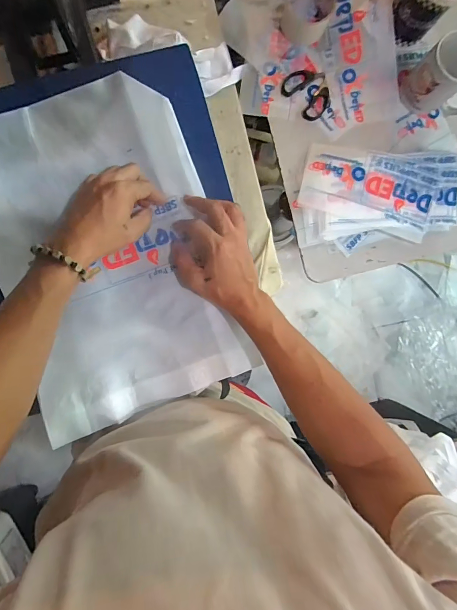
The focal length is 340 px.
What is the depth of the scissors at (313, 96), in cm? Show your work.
Opposite edges: (307, 69), (307, 120)
Actual size across the line of sight ≈ 8.9 cm
Apparent size = 120 - 69 = 51 px
Distance = focal length × actual size / apparent size = 340 × 8.9 / 51 = 59.3 cm
